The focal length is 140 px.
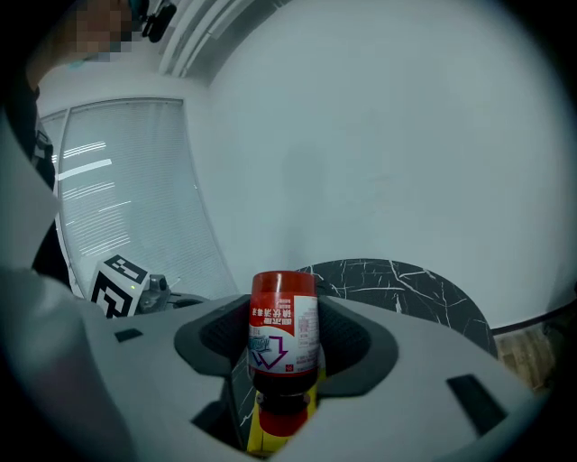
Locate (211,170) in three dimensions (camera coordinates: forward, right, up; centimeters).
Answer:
(113.4, -73.4, 55.5)

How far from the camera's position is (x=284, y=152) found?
0.746 m

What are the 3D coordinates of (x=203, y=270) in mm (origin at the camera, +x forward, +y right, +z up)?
(1006, -714, -342)

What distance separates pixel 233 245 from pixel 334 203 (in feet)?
3.138

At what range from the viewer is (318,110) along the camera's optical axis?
558 millimetres

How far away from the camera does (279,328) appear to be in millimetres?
67

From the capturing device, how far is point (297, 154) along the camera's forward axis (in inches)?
27.75

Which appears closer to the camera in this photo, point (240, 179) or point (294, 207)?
point (294, 207)

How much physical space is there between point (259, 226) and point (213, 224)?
466 mm

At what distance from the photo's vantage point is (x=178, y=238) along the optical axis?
0.881m

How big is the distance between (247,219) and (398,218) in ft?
3.218

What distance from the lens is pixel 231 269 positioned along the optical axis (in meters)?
1.215

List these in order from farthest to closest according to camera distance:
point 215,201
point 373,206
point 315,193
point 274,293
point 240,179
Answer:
point 215,201 → point 240,179 → point 315,193 → point 373,206 → point 274,293

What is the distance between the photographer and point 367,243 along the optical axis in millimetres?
618

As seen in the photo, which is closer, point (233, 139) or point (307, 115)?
point (307, 115)

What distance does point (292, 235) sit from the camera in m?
0.848

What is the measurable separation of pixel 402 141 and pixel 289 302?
70.8 centimetres

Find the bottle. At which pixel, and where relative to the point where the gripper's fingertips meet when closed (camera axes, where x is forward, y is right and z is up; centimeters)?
[285, 338], offset (-4.2, 0.5, -0.9)
